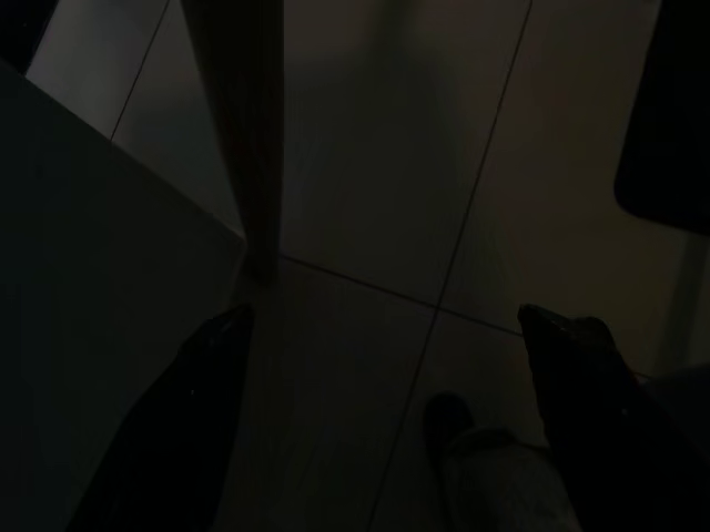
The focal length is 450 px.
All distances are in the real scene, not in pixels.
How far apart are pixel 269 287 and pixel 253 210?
0.292m

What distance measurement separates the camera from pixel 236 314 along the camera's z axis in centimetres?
10.2

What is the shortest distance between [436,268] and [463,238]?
61 millimetres

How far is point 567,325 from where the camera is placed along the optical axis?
0.092 meters

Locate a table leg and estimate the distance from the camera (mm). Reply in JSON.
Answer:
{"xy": [243, 134], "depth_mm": 272}

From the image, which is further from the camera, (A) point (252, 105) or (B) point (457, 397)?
(B) point (457, 397)

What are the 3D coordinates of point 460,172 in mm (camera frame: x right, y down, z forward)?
(161, -146, 676)

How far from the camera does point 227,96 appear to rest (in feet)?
0.780

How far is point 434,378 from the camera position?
63.7cm

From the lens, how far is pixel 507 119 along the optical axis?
689 mm

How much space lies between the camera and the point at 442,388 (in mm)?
635

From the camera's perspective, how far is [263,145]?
29.1 centimetres

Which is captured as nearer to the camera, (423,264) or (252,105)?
(252,105)

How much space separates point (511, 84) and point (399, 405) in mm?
525

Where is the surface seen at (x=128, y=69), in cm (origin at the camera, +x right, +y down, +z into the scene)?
(-37.7, -32.9, 72.2)

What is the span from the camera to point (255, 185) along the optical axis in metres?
0.339

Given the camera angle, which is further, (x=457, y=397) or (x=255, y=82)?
(x=457, y=397)

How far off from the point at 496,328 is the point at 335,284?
9.61 inches
